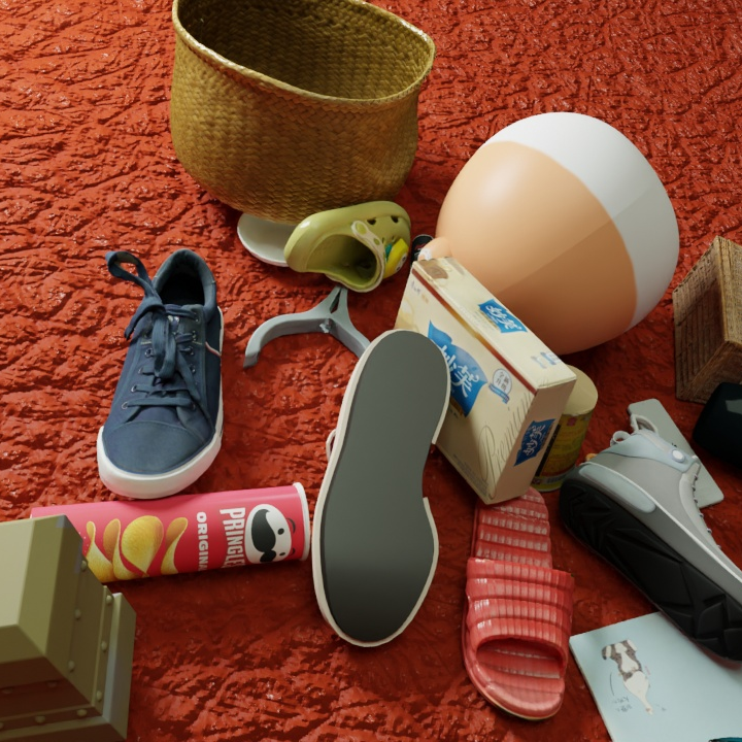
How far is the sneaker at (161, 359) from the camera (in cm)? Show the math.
Edge pixels: (173, 252), (173, 494)
Physical size across the line of sight ≈ 22.3 cm
Apparent size = 494 - 252 = 242 px
Focal length ≈ 950 px
Distance = focal length * physical size / apparent size = 950 * 22.3 / 242 = 87.5 cm
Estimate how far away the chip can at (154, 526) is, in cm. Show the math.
Edge pixels: (31, 516), (303, 489)
Physical size across the line of sight ≈ 23.4 cm
Apparent size = sqrt((303 - 31)^2 + (516 - 489)^2) = 273 px
Distance = focal length * physical size / apparent size = 950 * 23.4 / 273 = 81.4 cm
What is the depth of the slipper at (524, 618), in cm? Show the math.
Edge pixels: (527, 489), (514, 716)
Physical size across the line of sight ≈ 21.1 cm
Apparent size = sqrt((527 - 514)^2 + (716 - 489)^2) = 227 px
Distance = focal length * physical size / apparent size = 950 * 21.1 / 227 = 88.3 cm
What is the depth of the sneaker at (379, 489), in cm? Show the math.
Edge pixels: (389, 331), (367, 647)
Physical size across the line of sight ≈ 29.8 cm
Apparent size = sqrt((389 - 367)^2 + (647 - 331)^2) = 317 px
Distance = focal length * physical size / apparent size = 950 * 29.8 / 317 = 89.3 cm
